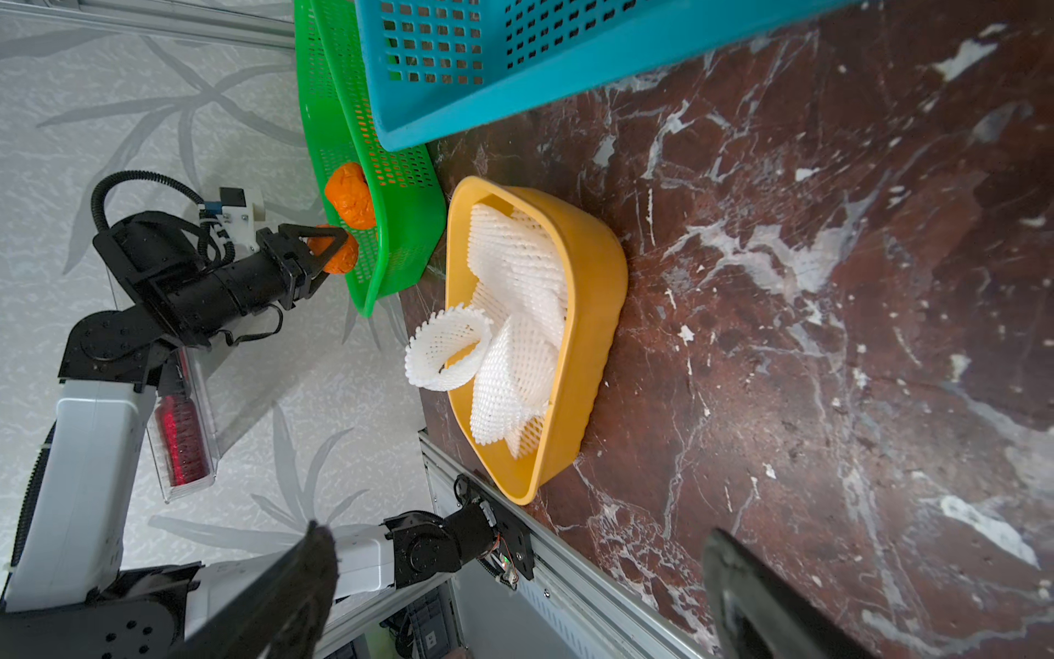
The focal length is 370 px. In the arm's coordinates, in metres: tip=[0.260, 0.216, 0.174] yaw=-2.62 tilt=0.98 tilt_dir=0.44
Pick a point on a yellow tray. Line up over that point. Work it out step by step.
Yellow tray: pixel (587, 243)
Going straight down, the gripper lands at: (803, 365)
Gap right in the image ≈ -0.108 m
Gap up in the image ≈ 0.043 m
Image right, in the arm's axes = (cos(yaw), sin(yaw)) = (cos(-2.62), sin(-2.62)) = (-0.867, -0.498)
Image up, in the arm's axes = (-sin(yaw), cos(yaw)) = (0.498, -0.867)
Move = gap right * image right + gap up * image up = -0.108 * (-0.867, -0.498) + 0.043 * (0.498, -0.867) = (0.115, 0.017) m
New position = tip + move = (0.260, 0.216) + (0.115, 0.017) = (0.375, 0.233) m
Length of the move = sqrt(0.115^2 + 0.017^2) = 0.116 m
Lined up before the move (within 0.02 m)? 0.116 >= 0.02, so no
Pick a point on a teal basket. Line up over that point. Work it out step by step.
Teal basket: pixel (466, 62)
Going straight down, the gripper lands at: (803, 365)
Gap right in the image ≈ -0.270 m
Gap up in the image ≈ 0.156 m
Image right, in the arm's axes = (cos(yaw), sin(yaw)) = (cos(-2.62), sin(-2.62)) = (-0.867, -0.498)
Image up, in the arm's axes = (-sin(yaw), cos(yaw)) = (0.498, -0.867)
Move = gap right * image right + gap up * image up = -0.270 * (-0.867, -0.498) + 0.156 * (0.498, -0.867) = (0.312, -0.001) m
New position = tip + move = (0.260, 0.216) + (0.312, -0.001) = (0.572, 0.215) m
Length of the move = sqrt(0.312^2 + (-0.001)^2) = 0.312 m
Lined up before the move (within 0.02 m)? 0.312 >= 0.02, so no
